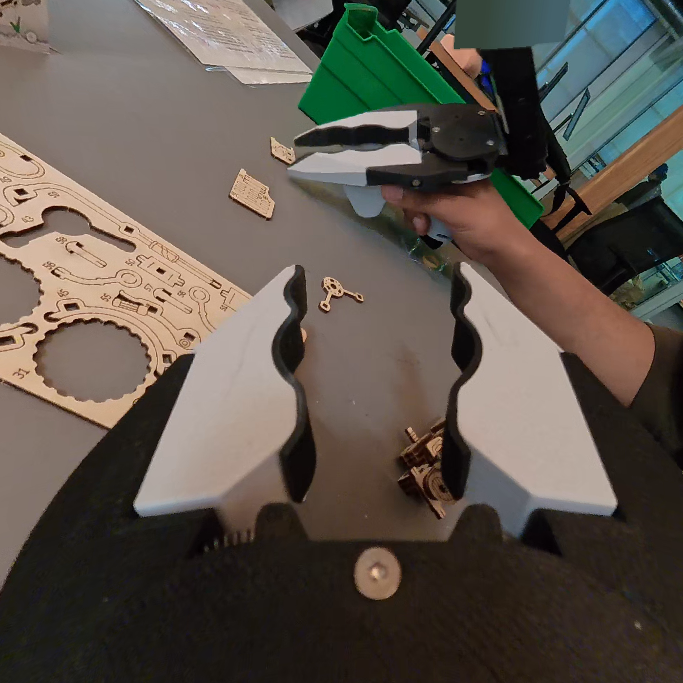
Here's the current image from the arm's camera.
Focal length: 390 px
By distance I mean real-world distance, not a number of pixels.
straight-line distance the point at column 585, row 345 to the point at column 20, row 347	40.3 cm
straight-line distance the point at column 638, row 473 to the point at column 511, row 269	29.9 cm
straight-line distance the point at column 200, row 225 to the point at column 433, row 152	16.9 cm
the point at column 200, row 225 observed depth	21.9 cm
the point at column 511, row 269 camera depth	33.1 cm
the point at column 433, row 152 distance from lens	26.9 cm
